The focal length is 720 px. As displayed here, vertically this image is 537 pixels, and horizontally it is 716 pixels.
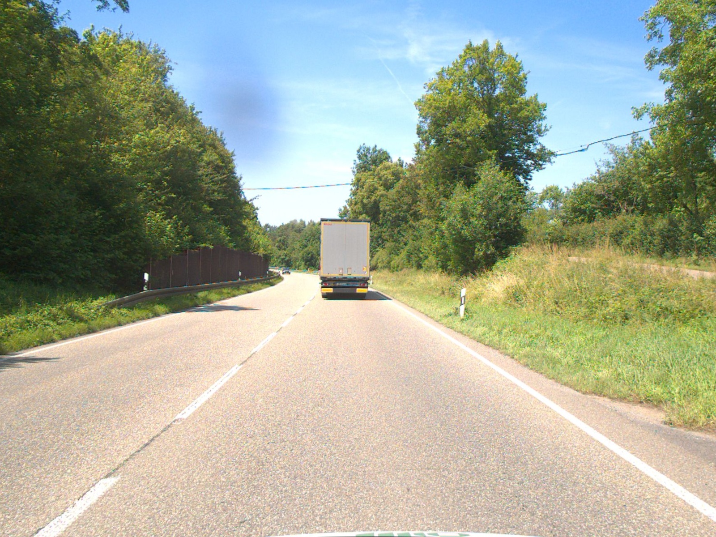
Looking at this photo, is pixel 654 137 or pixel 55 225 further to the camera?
pixel 654 137

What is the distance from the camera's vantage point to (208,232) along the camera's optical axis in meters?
45.0

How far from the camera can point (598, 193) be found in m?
49.2

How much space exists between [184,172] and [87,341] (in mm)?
33215

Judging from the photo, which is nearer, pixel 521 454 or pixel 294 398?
pixel 521 454

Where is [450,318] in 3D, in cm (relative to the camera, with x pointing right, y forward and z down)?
(271, 2112, 139)

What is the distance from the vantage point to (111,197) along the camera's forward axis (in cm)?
3070

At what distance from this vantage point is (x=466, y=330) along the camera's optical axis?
17249 millimetres

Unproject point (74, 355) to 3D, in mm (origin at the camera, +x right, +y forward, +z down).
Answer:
(-4992, 12832, 1459)

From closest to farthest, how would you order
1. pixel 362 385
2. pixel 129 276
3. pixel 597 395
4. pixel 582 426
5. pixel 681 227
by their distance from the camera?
pixel 582 426 < pixel 597 395 < pixel 362 385 < pixel 129 276 < pixel 681 227

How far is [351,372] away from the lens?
1080cm

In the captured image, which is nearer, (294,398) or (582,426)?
(582,426)

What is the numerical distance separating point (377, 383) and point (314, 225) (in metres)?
26.6

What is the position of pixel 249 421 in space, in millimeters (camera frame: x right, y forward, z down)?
(-1104, 7368, 1479)

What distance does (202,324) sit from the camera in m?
20.1

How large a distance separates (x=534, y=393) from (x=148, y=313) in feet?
52.7

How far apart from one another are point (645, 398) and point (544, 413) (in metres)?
1.58

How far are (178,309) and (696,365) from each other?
2103cm

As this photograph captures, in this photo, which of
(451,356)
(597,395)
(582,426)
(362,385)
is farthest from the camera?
(451,356)

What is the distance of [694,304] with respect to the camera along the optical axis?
14954mm

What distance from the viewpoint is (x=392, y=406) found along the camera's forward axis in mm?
8079

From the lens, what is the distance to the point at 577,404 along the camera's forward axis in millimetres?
8261

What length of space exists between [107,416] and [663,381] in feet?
21.0
